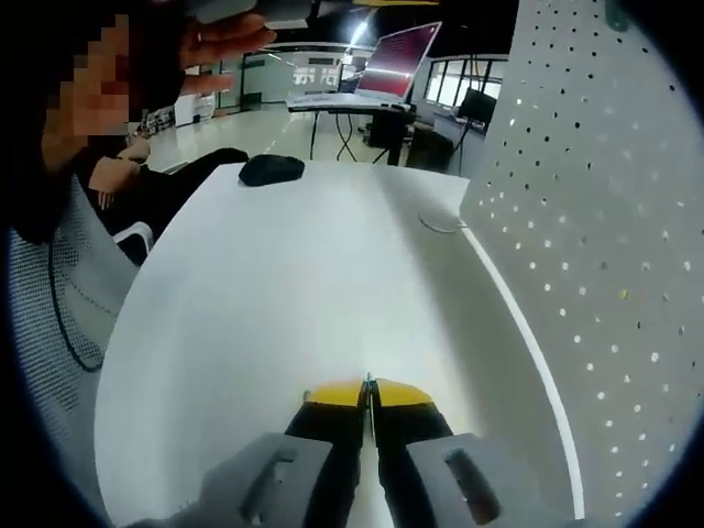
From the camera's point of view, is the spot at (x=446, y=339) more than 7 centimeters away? yes
